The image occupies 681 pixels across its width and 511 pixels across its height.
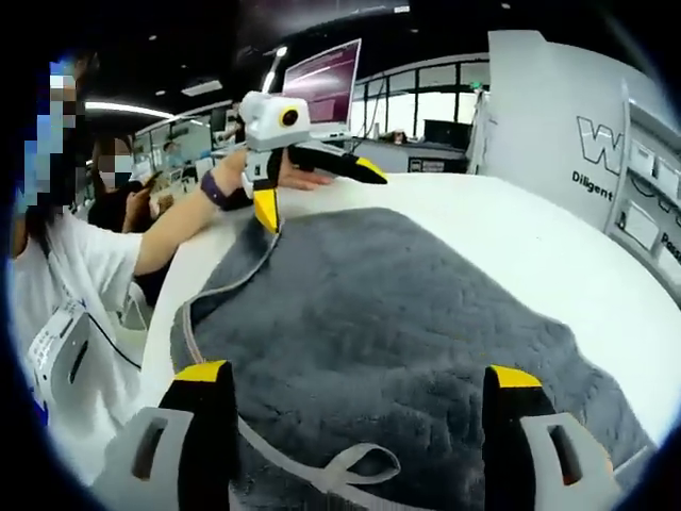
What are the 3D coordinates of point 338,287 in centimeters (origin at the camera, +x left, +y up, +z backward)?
(1.3, -2.0, -20.8)

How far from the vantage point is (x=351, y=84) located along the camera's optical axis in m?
0.37

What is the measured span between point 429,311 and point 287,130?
26.3cm

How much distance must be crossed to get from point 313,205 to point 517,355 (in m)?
0.38

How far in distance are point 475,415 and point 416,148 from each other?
226.7 centimetres

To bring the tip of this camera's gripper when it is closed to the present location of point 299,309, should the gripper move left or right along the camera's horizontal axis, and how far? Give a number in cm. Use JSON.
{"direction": "left", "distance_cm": 5.7}

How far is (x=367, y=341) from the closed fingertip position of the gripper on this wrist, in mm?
30

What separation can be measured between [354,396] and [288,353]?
56mm

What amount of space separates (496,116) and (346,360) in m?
2.85

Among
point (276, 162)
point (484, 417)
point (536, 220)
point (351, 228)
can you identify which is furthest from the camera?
point (536, 220)

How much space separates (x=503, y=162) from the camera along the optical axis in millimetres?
1922

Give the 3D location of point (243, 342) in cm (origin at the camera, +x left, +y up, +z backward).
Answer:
(8.4, -5.8, -15.1)

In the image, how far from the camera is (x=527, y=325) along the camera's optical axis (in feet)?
0.52

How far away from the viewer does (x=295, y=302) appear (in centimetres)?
19.0

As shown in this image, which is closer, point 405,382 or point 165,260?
point 405,382

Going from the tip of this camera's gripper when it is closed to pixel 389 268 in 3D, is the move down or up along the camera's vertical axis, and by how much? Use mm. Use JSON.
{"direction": "up", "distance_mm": 53}

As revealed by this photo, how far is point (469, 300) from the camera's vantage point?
19.1 centimetres

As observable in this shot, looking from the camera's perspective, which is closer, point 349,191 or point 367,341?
point 367,341

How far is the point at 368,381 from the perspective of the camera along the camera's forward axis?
0.13 m

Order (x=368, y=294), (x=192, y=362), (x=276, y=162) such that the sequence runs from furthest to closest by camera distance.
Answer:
(x=276, y=162), (x=368, y=294), (x=192, y=362)

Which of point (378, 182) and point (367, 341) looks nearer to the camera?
point (367, 341)

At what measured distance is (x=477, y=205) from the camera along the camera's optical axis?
0.45 metres

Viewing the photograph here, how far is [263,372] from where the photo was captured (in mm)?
132

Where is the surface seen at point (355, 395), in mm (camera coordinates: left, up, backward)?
(-2, -79, -122)

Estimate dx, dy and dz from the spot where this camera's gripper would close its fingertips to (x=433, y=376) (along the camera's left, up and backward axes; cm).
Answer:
(-4.2, -1.8, -0.3)

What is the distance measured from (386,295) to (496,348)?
0.11 meters

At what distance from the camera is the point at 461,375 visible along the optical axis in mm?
129
